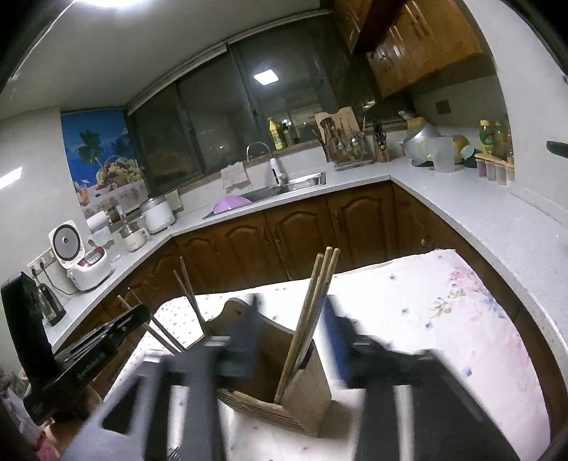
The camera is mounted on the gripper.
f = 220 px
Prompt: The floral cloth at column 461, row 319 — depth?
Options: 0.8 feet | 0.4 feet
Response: 0.8 feet

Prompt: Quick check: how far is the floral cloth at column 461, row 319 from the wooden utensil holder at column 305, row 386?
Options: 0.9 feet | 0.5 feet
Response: 0.9 feet

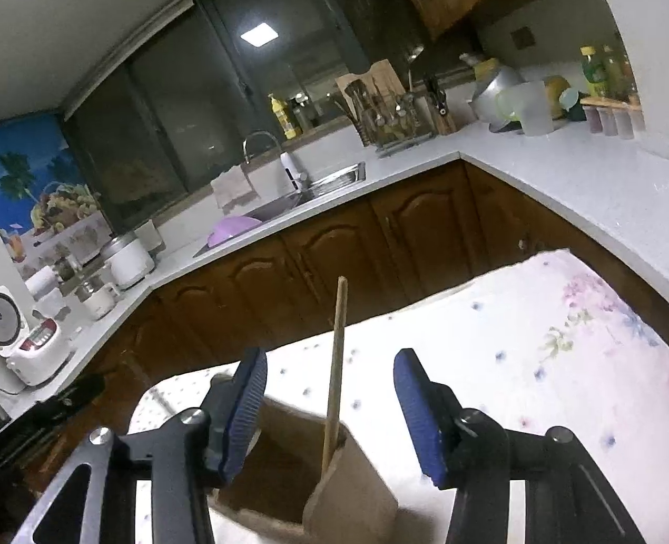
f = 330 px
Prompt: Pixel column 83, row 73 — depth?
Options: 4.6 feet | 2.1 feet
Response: 4.6 feet

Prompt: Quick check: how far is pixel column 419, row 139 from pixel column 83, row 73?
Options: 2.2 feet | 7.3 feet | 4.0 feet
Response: 7.3 feet

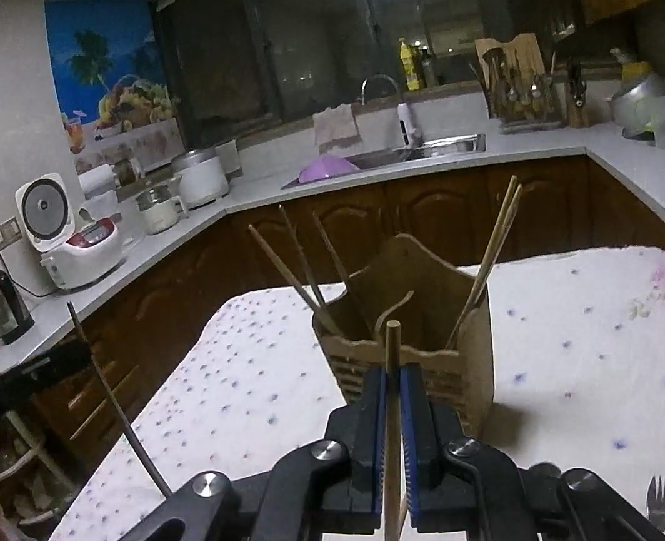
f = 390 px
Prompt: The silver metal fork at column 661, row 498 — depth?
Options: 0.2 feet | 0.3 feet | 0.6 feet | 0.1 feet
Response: 0.6 feet

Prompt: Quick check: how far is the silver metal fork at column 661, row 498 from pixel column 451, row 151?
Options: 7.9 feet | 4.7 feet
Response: 4.7 feet

